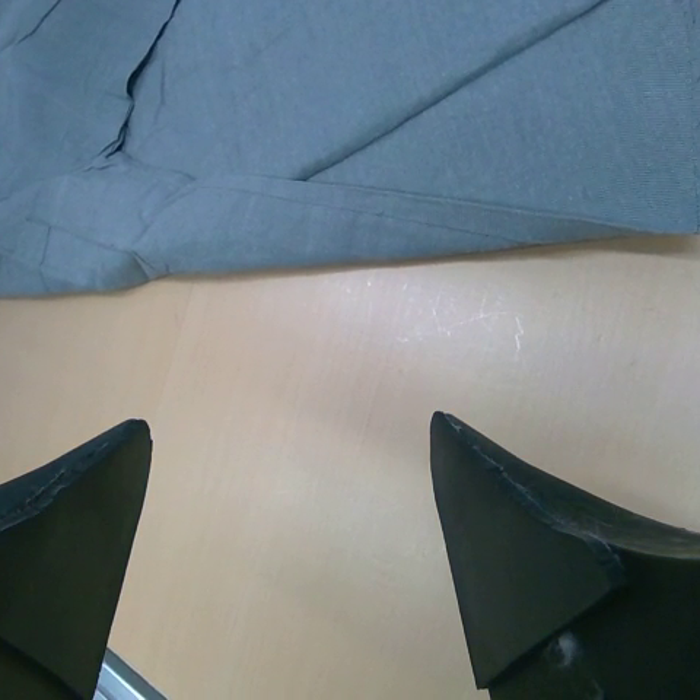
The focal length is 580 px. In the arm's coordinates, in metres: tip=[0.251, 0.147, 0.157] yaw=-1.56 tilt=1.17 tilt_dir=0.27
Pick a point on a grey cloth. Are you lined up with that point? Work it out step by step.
Grey cloth: pixel (107, 145)
Going straight down, the gripper lands at: (452, 450)
Offset right in the image ≈ -0.228 m
Offset up in the image ≈ 0.223 m
Image right, in the arm's axes = (cos(yaw), sin(yaw)) = (cos(-1.56), sin(-1.56)) = (0.011, -1.000)
Image up, in the arm's axes = (-sin(yaw), cos(yaw)) = (1.000, 0.011)
Move = offset right · image right + offset up · image up = -0.228 · (0.011, -1.000) + 0.223 · (1.000, 0.011) = (0.220, 0.230) m
Target = tip + move = (0.251, 0.147) + (0.220, 0.230) = (0.471, 0.377) m
Length of the move = √(0.220² + 0.230²) = 0.318 m
Lined up (within 0.02 m)? 0.318 ≥ 0.02, so no
